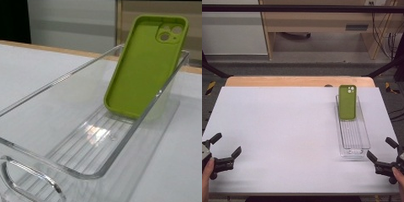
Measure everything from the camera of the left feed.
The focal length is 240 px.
In this image, pixel <52, 75> is behind pixel <61, 83> by roughly 20.0 cm.
In this image, pixel <3, 80> is behind pixel <134, 104> by roughly 12.0 cm.
In this image, pixel <34, 41> is behind pixel <7, 25> by roughly 37.9 cm.
The distance separating pixel <61, 83> and pixel <3, 80> is roughly 23.2 cm.
The distance of the green phone case at <145, 66> from pixel <134, 104> is about 5.6 cm.
